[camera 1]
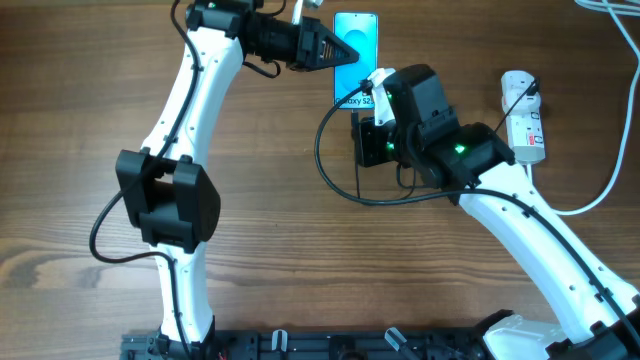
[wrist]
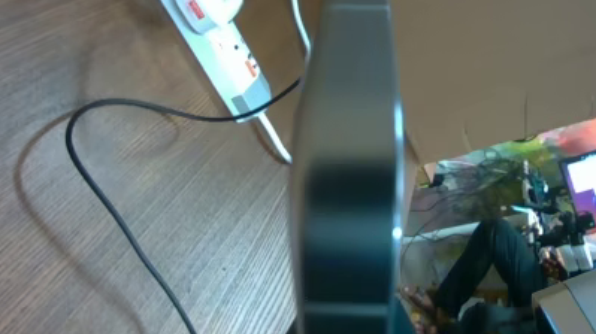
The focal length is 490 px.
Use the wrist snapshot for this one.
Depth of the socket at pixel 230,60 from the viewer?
Around 19.5 inches.
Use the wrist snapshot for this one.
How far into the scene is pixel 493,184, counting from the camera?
The camera is 90.6 inches from pixel 493,184.
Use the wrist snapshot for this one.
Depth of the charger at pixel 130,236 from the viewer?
Roughly 15.1 inches from the viewpoint.
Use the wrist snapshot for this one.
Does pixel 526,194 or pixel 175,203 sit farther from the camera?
I'd go with pixel 526,194.
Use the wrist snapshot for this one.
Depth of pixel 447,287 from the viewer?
Depth: 73.5 inches.
